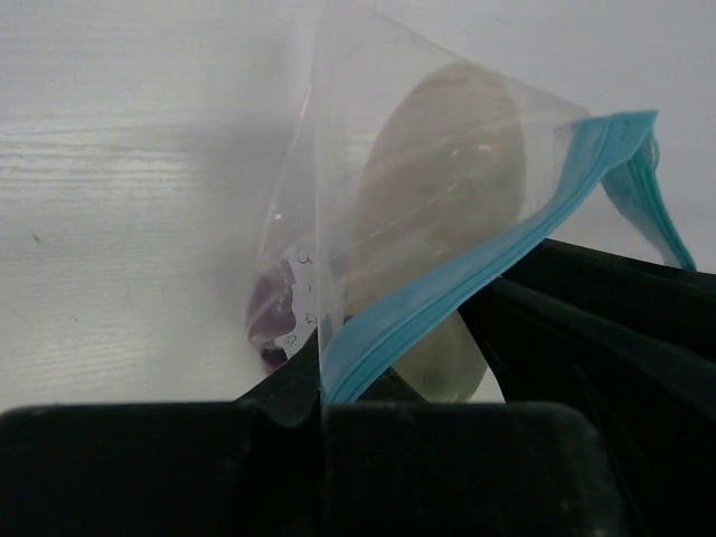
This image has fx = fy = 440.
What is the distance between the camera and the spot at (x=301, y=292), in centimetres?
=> About 24.0 centimetres.
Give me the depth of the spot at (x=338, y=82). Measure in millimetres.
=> About 230 millimetres.
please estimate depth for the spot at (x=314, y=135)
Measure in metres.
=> About 0.231 metres.
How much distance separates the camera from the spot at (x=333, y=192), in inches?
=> About 9.5 inches.
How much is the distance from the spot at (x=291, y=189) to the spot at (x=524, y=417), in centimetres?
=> About 21.3 centimetres.
